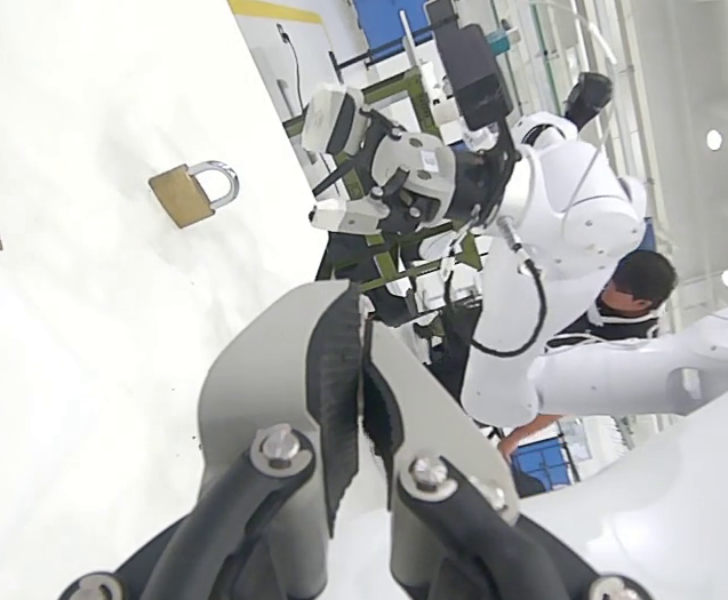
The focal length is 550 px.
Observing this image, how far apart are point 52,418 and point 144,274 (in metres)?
0.138

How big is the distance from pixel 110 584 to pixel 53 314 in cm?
25.7

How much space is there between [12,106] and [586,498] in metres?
0.470

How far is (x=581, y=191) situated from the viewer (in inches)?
16.77

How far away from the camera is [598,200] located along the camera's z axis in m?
0.422

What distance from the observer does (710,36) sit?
4551mm

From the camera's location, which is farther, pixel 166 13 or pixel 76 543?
pixel 166 13

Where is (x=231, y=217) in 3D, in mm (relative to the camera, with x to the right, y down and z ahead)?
(-131, -81, 545)

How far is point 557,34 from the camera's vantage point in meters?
5.339

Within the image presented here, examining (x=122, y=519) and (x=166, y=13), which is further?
(x=166, y=13)

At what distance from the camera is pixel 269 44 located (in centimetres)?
333.8

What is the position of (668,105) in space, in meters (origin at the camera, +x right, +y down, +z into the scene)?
(2.793, -1.787, 4.999)

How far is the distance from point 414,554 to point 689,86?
590.0 centimetres

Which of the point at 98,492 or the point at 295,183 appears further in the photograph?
the point at 295,183

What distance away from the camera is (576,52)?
532.1cm

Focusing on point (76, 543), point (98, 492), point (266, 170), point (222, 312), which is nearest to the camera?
point (76, 543)

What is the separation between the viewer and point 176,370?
38.0 cm

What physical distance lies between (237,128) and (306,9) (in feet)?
14.197

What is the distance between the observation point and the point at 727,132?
184.86 inches

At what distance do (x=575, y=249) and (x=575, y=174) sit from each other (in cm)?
5.9

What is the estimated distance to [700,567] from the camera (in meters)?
0.332

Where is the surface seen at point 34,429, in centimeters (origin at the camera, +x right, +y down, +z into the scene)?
(-15.6, 6.1, 25.4)

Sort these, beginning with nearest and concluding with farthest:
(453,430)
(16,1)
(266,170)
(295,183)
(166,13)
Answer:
(453,430)
(16,1)
(166,13)
(266,170)
(295,183)
